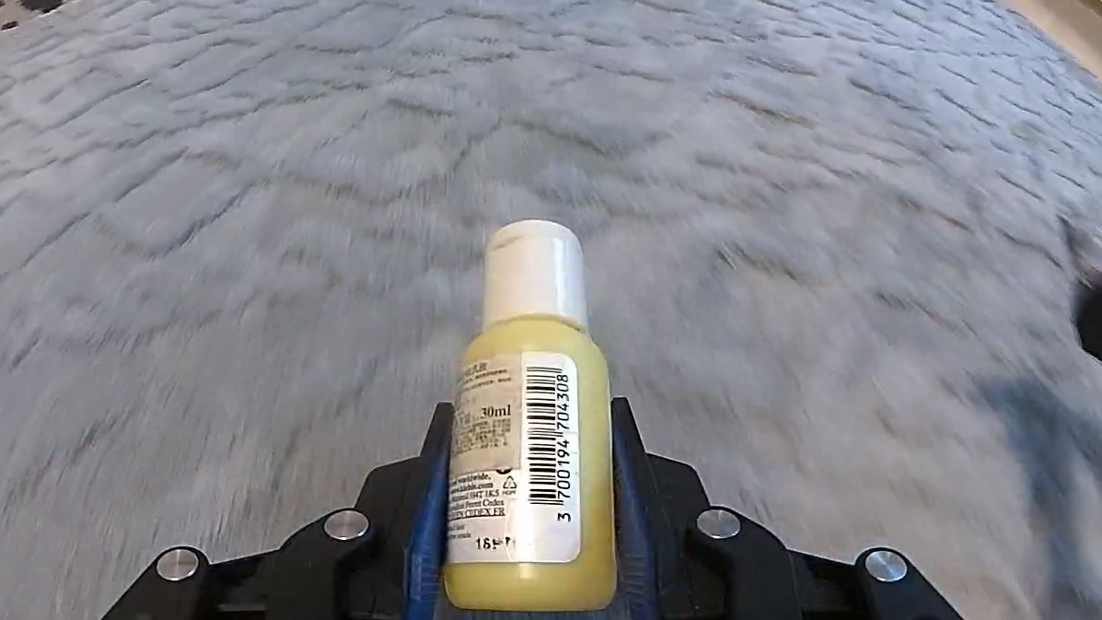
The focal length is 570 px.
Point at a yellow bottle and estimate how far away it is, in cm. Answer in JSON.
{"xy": [530, 511], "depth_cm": 8.6}
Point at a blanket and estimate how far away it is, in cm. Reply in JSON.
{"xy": [142, 274], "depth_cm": 17.4}
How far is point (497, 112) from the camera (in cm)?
23.7
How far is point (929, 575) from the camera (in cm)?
11.4
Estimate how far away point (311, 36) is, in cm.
28.8
